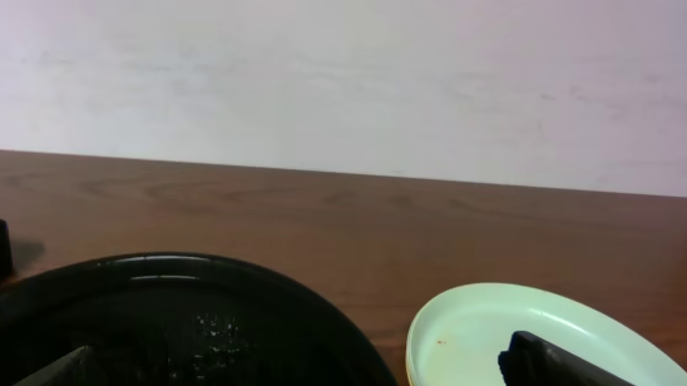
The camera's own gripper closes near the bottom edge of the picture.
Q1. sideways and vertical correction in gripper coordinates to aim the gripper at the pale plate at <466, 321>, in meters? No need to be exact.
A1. 0.14 right and 0.14 down

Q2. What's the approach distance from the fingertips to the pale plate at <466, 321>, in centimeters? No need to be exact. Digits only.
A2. 20

